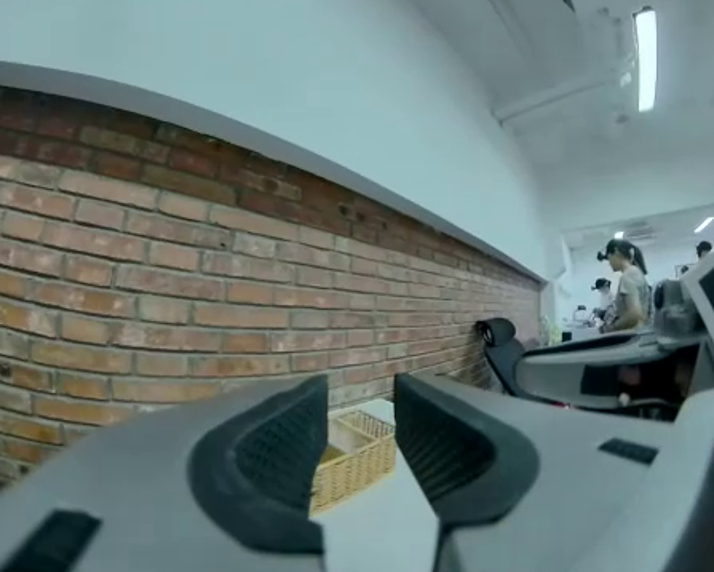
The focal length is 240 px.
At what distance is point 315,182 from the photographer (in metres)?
0.679

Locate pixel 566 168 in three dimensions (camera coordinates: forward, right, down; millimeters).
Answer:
(2495, 2940, -1566)

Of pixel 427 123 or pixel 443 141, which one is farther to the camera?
pixel 443 141

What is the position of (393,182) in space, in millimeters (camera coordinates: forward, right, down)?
(694, 114, -316)

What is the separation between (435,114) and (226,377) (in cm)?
126.8

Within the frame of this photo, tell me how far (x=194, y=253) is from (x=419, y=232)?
0.833 m

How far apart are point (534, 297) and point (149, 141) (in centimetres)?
325.0

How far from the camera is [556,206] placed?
2602 millimetres

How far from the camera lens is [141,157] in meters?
0.384

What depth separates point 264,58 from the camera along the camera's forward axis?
41.4cm

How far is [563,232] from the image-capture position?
8.360 feet

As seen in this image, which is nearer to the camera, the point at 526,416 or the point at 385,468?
the point at 526,416

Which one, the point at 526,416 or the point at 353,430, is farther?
the point at 353,430

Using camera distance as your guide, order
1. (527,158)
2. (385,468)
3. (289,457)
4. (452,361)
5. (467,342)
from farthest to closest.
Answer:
(527,158), (467,342), (452,361), (385,468), (289,457)

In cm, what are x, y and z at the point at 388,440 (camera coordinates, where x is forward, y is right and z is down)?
(39.9, 5.6, 27.7)

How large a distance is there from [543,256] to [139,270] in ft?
11.056

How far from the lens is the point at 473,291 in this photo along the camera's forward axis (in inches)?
51.62

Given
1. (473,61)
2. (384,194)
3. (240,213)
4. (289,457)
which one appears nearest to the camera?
(289,457)

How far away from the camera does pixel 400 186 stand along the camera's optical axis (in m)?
0.716

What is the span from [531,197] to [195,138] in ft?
9.743

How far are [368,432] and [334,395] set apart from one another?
273 mm

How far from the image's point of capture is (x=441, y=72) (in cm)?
104.5

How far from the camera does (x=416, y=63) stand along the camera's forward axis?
0.867 meters
